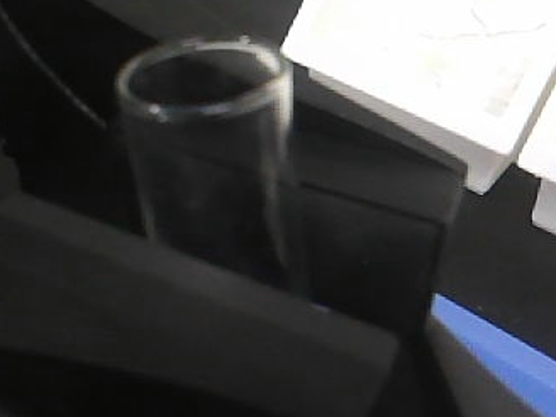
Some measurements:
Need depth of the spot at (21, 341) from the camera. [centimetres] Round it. 8
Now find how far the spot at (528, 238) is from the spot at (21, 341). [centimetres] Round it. 47
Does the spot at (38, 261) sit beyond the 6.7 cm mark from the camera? Yes
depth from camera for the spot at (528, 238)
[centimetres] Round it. 51
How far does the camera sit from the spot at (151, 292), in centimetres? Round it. 8
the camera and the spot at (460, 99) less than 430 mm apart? No
